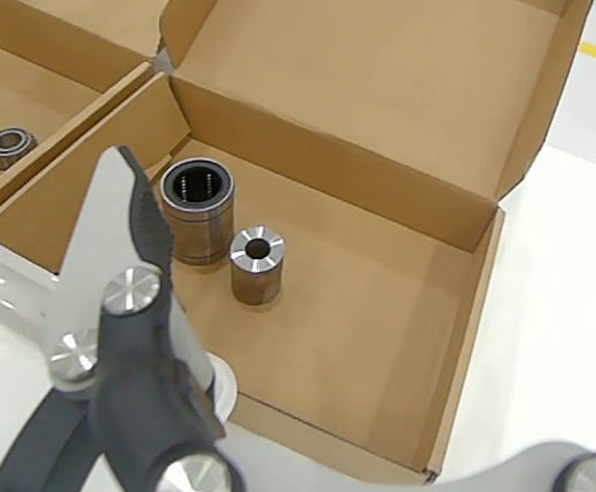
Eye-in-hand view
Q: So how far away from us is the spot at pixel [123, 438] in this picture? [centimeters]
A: 8.2 centimeters
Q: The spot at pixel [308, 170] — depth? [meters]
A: 0.505 meters
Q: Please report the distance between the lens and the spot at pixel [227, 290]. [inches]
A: 18.1 inches
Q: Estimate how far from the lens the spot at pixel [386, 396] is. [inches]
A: 16.5 inches
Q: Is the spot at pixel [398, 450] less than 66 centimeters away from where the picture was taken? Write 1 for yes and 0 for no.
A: 1
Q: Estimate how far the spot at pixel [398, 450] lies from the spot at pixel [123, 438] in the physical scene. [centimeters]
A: 34.9 centimeters
